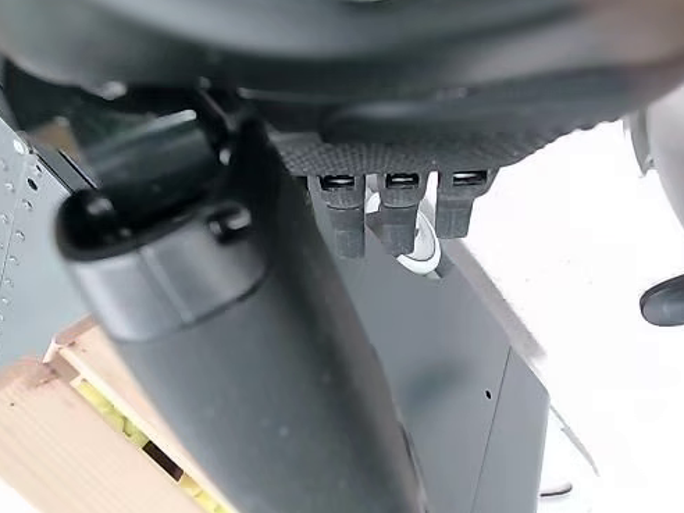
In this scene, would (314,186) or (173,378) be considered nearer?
(173,378)

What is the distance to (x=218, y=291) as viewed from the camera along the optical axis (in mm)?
60

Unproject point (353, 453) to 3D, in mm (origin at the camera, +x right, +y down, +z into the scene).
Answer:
(2, 39, 79)

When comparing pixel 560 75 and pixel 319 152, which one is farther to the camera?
pixel 319 152

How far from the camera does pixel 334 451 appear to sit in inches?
2.99

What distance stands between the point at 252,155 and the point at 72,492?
0.963 feet

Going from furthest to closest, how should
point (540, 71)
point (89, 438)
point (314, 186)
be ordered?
point (89, 438), point (314, 186), point (540, 71)

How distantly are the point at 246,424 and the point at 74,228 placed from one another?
0.130 ft

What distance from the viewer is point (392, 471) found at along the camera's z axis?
0.087 meters

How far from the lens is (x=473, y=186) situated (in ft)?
0.434

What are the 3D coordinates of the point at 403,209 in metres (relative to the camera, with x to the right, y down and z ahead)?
(0.025, -0.019, 0.172)

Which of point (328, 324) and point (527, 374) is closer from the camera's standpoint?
point (328, 324)

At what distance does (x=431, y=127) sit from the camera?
0.066m

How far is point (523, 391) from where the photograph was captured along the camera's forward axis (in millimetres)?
621

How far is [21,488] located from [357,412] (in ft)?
0.900

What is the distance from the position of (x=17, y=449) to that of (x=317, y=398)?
0.910 ft

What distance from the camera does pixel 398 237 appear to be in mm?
193

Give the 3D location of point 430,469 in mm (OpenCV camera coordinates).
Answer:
(92, 224, 419)

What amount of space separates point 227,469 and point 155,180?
0.166 feet

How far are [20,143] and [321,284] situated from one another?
0.350 metres

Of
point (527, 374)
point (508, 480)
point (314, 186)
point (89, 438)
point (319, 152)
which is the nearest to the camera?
point (319, 152)

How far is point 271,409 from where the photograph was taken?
68 millimetres

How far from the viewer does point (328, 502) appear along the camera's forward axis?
7.8cm
